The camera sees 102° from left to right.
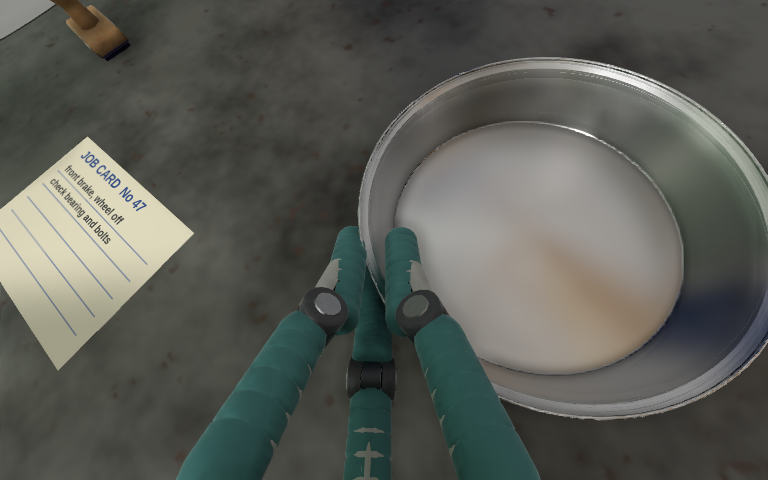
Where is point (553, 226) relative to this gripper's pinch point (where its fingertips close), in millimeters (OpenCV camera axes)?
(83, -17, 17)

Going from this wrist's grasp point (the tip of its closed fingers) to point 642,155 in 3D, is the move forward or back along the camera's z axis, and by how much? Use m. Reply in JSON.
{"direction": "forward", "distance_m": 0.018}

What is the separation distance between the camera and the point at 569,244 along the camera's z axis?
14.2 cm

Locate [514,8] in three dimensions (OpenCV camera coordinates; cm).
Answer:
(10.1, -18.0, 24.2)

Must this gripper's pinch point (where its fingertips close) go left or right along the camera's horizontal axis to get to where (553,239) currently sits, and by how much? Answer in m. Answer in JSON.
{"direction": "right", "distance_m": 0.081}

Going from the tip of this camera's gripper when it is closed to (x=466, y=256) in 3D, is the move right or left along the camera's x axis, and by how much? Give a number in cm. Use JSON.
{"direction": "right", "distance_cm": 4.2}

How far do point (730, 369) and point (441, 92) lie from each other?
0.475 ft

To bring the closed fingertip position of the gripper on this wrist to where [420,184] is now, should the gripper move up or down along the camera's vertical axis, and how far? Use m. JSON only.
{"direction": "up", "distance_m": 0.040}

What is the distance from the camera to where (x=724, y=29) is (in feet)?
0.683

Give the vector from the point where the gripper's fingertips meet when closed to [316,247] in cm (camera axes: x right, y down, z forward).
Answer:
(-3.7, -0.6, 5.8)

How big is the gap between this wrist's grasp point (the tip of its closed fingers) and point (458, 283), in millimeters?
40

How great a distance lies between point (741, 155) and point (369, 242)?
0.474 ft

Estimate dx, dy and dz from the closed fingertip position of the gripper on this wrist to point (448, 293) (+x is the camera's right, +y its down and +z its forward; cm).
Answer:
(3.2, 1.4, 1.2)

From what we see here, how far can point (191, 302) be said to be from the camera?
185mm

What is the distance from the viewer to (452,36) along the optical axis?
0.787ft

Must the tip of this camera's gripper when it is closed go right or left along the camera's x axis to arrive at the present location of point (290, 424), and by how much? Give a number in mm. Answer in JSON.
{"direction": "left", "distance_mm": 43}

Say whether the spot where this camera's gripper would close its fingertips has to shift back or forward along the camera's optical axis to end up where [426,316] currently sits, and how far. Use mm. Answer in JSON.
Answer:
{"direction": "back", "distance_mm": 46}

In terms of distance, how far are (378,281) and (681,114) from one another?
0.143 m

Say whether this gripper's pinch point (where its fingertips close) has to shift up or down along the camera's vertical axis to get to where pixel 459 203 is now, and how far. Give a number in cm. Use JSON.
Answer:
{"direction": "up", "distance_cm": 2.9}

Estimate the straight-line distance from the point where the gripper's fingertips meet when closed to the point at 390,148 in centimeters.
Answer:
5.6
